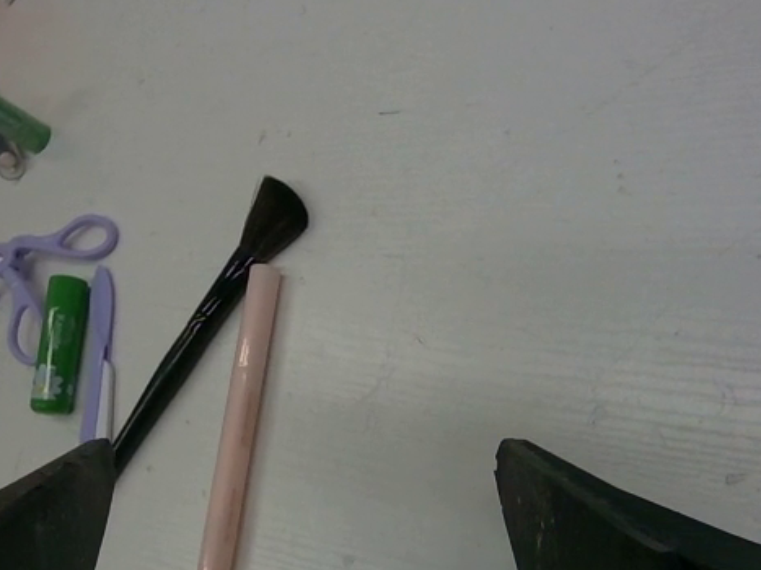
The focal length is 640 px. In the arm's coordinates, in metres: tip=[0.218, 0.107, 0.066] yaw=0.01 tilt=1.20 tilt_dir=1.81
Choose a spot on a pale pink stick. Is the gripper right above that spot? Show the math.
Pale pink stick: at (263, 282)
Going straight down, the gripper lands at: (425, 486)
Gap right in the picture ≈ -0.059 m
Gap up in the picture ≈ 0.083 m
Picture right, in the arm's axes = (cos(yaw), sin(yaw)) = (cos(0.01), sin(0.01)) = (1.000, 0.010)
Picture up, in the arm's axes = (-sin(yaw), cos(yaw)) = (-0.010, 1.000)
Move = gap right × picture right + gap up × picture up = -0.059 × (1.000, 0.010) + 0.083 × (-0.010, 1.000) = (-0.060, 0.082) m
Target = tip + move = (0.218, 0.107) + (-0.060, 0.082) = (0.158, 0.189) m
Length of the move = √((-0.060)² + 0.082²) = 0.102 m
Lined up (within 0.02 m)? 0.102 ≥ 0.02, so no
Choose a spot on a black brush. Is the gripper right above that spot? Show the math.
Black brush: at (277, 217)
Going straight down, the gripper lands at: (425, 486)
Gap right in the picture ≈ -0.052 m
Gap up in the picture ≈ 0.111 m
Picture right, in the arm's axes = (cos(yaw), sin(yaw)) = (cos(0.01), sin(0.01)) = (1.000, 0.010)
Picture up, in the arm's axes = (-sin(yaw), cos(yaw)) = (-0.010, 1.000)
Move = gap right × picture right + gap up × picture up = -0.052 × (1.000, 0.010) + 0.111 × (-0.010, 1.000) = (-0.053, 0.110) m
Target = tip + move = (0.218, 0.107) + (-0.053, 0.110) = (0.165, 0.217) m
Length of the move = √((-0.053)² + 0.110²) = 0.122 m
Lined up (within 0.02 m)? 0.122 ≥ 0.02, so no
